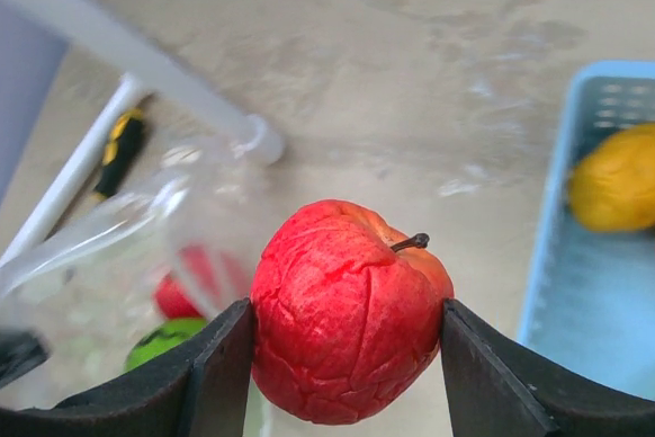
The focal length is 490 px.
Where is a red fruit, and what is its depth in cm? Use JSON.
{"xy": [175, 304], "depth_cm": 36.8}
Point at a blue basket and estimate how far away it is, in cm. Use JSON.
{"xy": [612, 323], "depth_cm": 33.1}
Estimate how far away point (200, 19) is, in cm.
54.6
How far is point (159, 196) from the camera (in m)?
0.230
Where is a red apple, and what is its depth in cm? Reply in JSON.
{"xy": [350, 282], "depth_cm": 13.1}
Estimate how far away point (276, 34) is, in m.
0.501
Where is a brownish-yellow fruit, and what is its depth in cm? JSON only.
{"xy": [652, 166], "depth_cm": 29.4}
